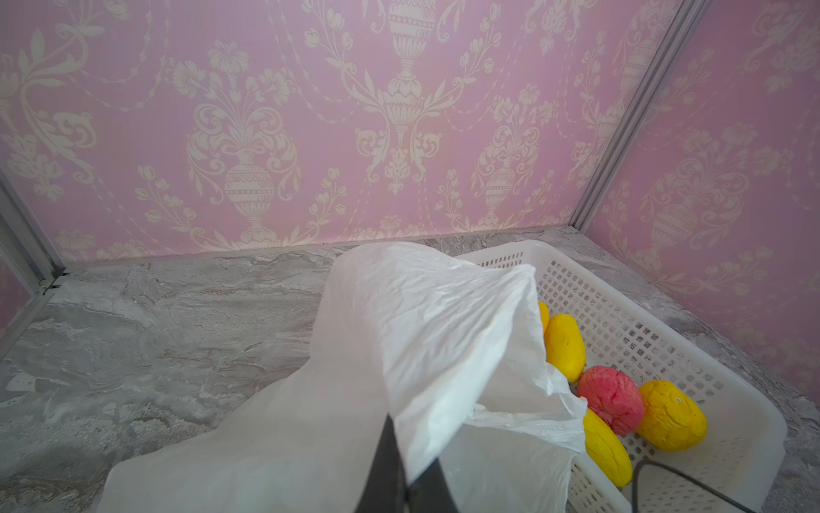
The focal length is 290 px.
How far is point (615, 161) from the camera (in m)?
0.768
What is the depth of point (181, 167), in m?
0.479
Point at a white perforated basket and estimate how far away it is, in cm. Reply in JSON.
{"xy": [736, 460], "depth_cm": 28.4}
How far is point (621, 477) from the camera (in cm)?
30.3
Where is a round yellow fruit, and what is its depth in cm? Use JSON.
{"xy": [565, 346], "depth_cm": 41.3}
